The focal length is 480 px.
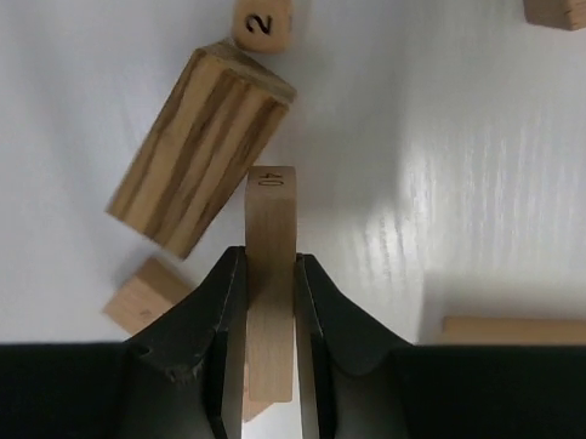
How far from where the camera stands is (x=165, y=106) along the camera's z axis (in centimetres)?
12.8

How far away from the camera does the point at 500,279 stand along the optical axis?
6.77 inches

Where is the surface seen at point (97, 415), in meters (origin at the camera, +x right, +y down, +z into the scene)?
(-0.013, 0.013, 0.032)

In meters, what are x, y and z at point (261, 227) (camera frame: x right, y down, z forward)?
(-0.009, 0.002, 0.130)

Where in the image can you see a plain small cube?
(149, 295)

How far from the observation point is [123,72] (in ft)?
0.505

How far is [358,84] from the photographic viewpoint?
149mm

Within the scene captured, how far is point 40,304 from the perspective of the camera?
0.654 feet

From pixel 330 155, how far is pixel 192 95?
0.053 meters

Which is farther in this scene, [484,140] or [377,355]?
[484,140]

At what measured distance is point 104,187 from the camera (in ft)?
0.567

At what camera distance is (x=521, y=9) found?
135mm

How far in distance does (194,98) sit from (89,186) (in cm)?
7.1

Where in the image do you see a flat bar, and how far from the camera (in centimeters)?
(547, 331), 17.4 centimeters

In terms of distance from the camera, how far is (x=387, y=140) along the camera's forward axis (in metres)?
0.155

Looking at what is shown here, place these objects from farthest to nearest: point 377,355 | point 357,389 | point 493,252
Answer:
point 493,252 → point 377,355 → point 357,389

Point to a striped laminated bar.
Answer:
[202,149]

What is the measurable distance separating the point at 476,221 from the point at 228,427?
117 mm

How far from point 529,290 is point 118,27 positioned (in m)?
0.167

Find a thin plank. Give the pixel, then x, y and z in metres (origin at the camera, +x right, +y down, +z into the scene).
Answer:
(271,204), at (-0.006, -0.004, 0.127)

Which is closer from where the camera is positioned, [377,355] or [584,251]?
[377,355]
